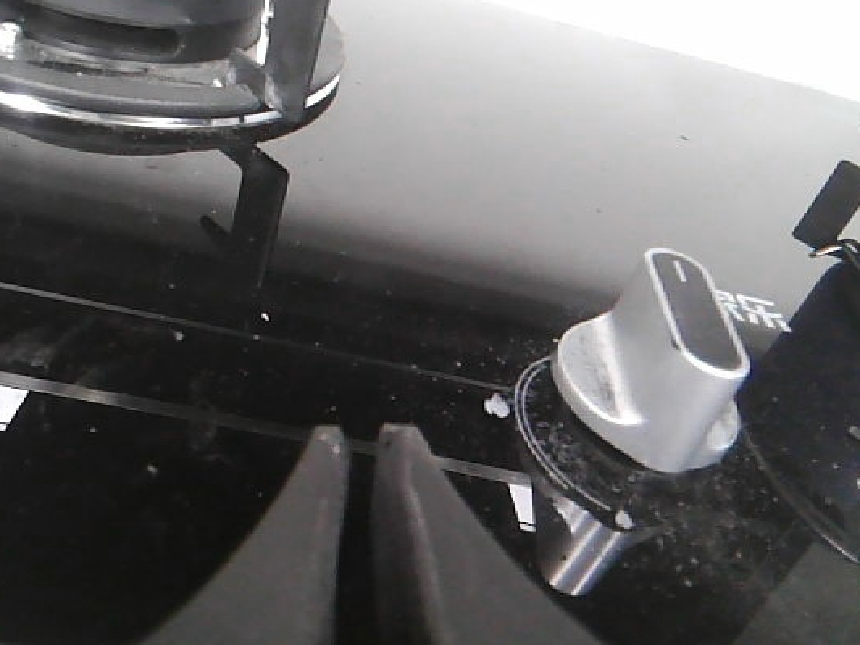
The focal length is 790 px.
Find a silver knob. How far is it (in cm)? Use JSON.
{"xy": [651, 371], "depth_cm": 16.7}
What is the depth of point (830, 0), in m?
0.57
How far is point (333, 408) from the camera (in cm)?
17.5
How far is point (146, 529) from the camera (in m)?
0.14
